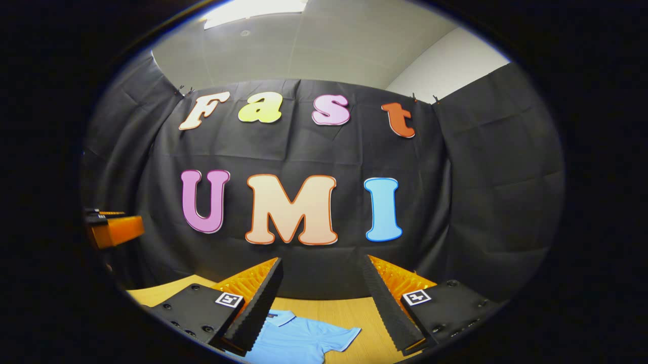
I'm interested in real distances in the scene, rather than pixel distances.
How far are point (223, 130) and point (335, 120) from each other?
56.9cm

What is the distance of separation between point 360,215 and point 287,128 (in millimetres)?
547

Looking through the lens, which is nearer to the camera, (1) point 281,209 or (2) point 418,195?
(1) point 281,209

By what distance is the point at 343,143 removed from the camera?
0.725 metres

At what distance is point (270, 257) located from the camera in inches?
21.65

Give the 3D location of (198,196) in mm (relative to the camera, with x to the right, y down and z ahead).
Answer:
(-538, 52, 534)

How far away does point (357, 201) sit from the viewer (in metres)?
0.640

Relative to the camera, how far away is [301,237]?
1.881 ft

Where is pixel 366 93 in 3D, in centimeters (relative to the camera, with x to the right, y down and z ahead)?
(27.2, -68.9, 86.7)

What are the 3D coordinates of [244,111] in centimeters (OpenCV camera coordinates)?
(-42.2, -44.6, 68.8)

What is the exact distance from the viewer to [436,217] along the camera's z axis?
66.1 cm

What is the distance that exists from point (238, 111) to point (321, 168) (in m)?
0.568

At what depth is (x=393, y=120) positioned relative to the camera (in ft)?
2.724

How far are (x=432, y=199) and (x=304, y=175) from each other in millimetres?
642

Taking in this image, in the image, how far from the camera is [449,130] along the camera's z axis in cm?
80.0

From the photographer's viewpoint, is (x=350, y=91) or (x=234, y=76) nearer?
(x=350, y=91)

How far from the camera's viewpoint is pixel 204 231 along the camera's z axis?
510 mm

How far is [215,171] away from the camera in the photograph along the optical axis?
569 millimetres

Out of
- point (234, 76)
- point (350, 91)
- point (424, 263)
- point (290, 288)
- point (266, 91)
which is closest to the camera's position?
point (290, 288)

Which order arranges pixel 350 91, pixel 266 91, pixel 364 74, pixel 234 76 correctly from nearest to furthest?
pixel 266 91
pixel 350 91
pixel 234 76
pixel 364 74

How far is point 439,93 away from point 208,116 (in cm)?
196.9

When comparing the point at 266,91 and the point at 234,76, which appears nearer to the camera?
the point at 266,91

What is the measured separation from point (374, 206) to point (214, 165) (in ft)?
2.346
